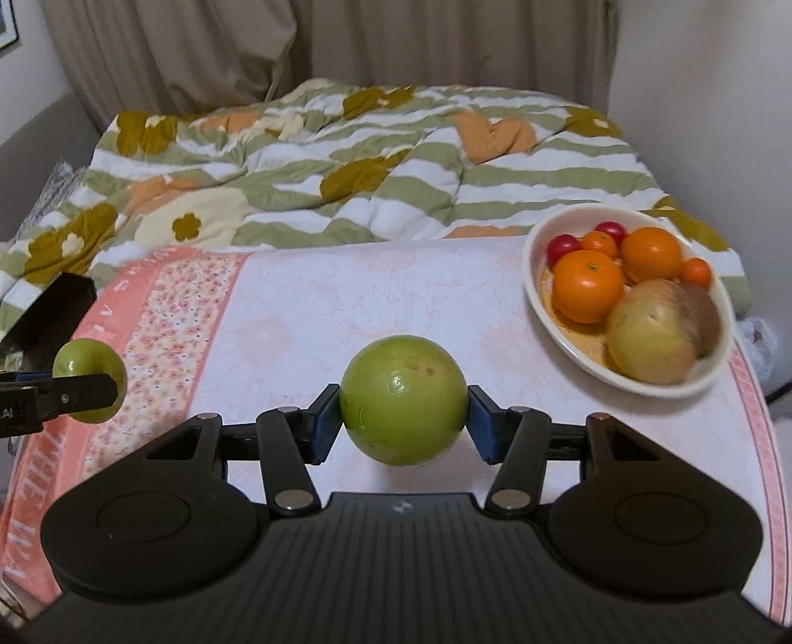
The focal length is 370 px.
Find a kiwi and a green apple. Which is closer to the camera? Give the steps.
Kiwi: pixel (708, 320), depth ≈ 21.4 cm
Green apple: pixel (402, 390), depth ≈ 11.5 cm
Depths: 11.5 < 21.4
Closer: green apple
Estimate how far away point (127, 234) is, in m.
0.675
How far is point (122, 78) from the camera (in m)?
0.949
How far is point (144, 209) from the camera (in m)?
0.716
